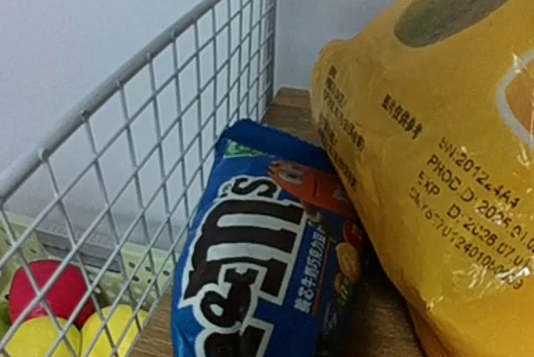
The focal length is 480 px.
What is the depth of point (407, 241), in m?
0.091
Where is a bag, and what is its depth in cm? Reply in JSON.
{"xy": [526, 125], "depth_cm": 7.9}
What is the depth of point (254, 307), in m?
0.090
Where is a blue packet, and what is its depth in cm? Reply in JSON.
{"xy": [267, 274], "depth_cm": 9.5}
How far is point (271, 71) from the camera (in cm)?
31.3
